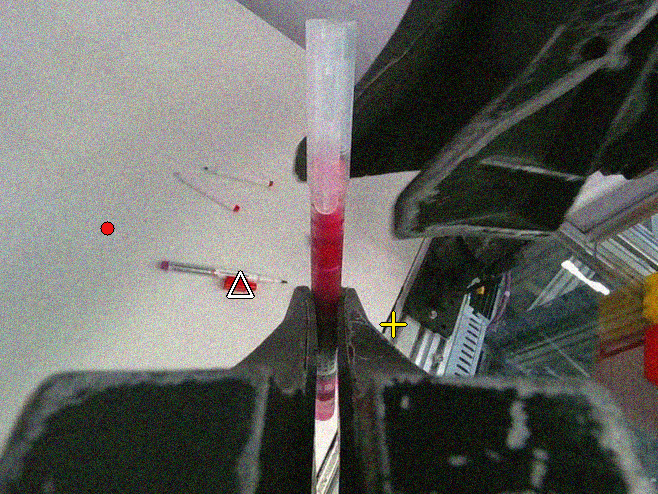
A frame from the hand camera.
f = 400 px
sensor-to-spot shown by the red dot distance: 41.2 centimeters
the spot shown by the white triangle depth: 43.0 centimeters
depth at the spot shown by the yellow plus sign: 49.1 centimeters
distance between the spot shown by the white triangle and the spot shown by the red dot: 14.8 centimeters
